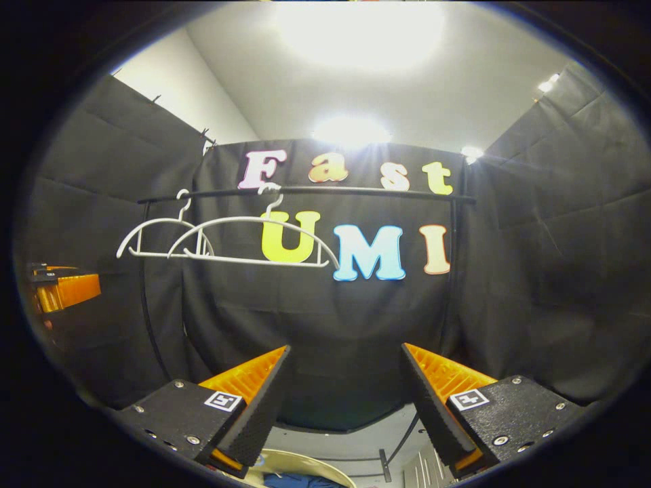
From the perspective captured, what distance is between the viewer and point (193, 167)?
1149 millimetres

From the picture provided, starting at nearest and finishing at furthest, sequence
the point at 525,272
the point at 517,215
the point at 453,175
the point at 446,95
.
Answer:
the point at 525,272
the point at 517,215
the point at 453,175
the point at 446,95

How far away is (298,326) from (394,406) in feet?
2.585

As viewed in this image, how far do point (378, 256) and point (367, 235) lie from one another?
135 millimetres

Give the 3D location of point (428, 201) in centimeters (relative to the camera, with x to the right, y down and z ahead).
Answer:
(58.4, -27.9, 112.1)

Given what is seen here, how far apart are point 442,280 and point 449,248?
7.99 inches

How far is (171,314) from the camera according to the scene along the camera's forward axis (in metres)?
0.891

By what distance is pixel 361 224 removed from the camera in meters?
1.096

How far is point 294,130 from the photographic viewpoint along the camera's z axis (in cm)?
262.2

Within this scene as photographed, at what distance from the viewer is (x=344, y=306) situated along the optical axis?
38.64 inches

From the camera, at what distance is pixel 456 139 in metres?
2.331

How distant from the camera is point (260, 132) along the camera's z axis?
2.621m

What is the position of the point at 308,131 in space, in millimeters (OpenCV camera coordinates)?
(-276, -1765, 2639)

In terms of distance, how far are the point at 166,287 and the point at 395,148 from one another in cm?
163.3

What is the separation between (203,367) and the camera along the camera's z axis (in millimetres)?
926

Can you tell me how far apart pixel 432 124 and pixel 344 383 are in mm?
3058

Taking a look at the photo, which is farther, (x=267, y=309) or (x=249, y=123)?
(x=249, y=123)

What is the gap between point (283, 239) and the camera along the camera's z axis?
1132 mm

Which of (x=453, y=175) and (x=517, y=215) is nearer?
(x=517, y=215)

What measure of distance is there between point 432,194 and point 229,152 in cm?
132.7

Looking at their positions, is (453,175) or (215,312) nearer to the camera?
(215,312)

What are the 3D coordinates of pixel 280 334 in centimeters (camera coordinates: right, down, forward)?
(-22.7, 49.2, 95.7)

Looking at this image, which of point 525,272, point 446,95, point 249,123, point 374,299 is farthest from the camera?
point 249,123
